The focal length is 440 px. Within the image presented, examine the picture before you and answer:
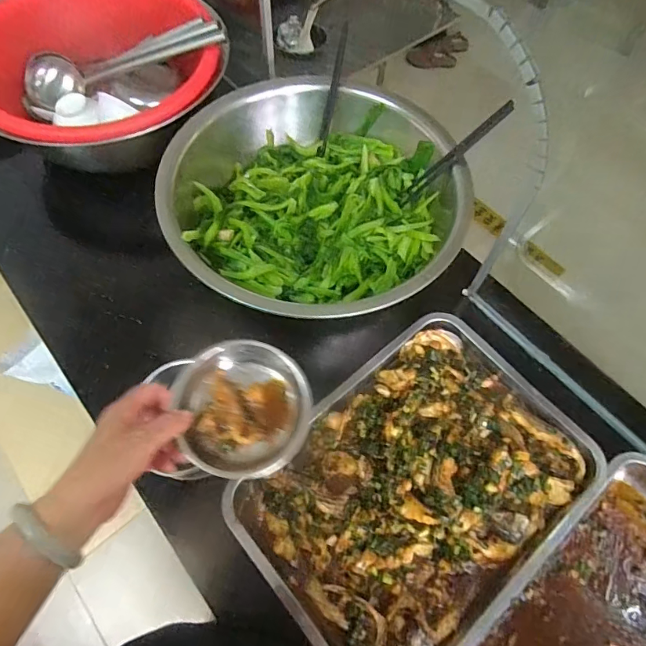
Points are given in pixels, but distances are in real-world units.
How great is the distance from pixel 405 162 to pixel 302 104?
0.196 meters

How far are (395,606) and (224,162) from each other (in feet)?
2.211

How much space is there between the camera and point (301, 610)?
478 mm

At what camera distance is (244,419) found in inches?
18.26

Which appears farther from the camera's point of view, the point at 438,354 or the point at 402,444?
the point at 438,354

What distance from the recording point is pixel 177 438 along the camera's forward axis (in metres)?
0.434

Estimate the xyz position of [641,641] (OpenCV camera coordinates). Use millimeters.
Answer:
(359, 359, 501)

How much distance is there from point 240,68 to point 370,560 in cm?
133.8

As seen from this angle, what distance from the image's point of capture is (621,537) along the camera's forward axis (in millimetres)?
546

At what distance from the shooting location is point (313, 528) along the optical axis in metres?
0.505

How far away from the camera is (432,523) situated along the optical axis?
0.497 meters

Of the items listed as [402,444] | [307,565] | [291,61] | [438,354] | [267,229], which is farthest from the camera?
[291,61]

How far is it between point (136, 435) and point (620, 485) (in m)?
0.584

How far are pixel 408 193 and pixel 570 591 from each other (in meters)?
0.569

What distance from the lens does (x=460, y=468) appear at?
540 millimetres

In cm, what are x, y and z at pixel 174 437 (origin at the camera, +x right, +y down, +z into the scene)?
(-14.5, 11.1, 43.2)

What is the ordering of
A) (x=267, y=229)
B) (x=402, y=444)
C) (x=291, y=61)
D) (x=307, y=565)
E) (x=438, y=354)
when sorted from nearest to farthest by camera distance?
(x=307, y=565) → (x=402, y=444) → (x=438, y=354) → (x=267, y=229) → (x=291, y=61)

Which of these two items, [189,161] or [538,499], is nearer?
[538,499]

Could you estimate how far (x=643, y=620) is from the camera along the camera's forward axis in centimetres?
51.1

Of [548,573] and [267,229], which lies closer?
[548,573]

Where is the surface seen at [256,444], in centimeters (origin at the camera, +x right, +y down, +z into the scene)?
(-6.9, 12.6, 46.0)

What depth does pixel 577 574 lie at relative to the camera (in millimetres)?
526

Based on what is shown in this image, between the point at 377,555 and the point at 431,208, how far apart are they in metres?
0.506
